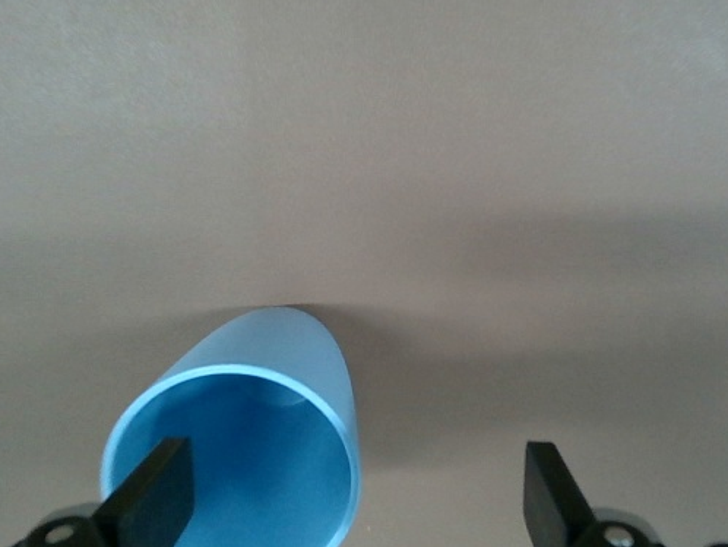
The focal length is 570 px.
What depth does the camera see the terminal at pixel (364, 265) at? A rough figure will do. I don't see any terminal in this image.
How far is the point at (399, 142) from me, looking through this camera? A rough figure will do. Roughly 253 millimeters.
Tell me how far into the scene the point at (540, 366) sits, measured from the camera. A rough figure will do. That's 274 millimeters.
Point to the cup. (240, 481)
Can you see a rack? no
